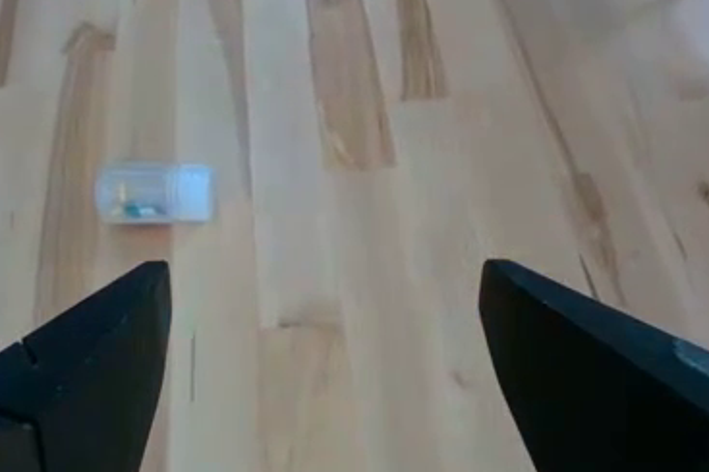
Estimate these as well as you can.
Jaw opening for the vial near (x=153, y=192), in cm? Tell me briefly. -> The vial near (x=153, y=192) has a width of 3.3 cm.
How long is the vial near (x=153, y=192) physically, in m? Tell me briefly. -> The maximum extent of the vial near (x=153, y=192) is roughly 0.065 m.
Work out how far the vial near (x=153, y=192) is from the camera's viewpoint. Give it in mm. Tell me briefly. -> The depth of the vial near (x=153, y=192) is 345 mm.
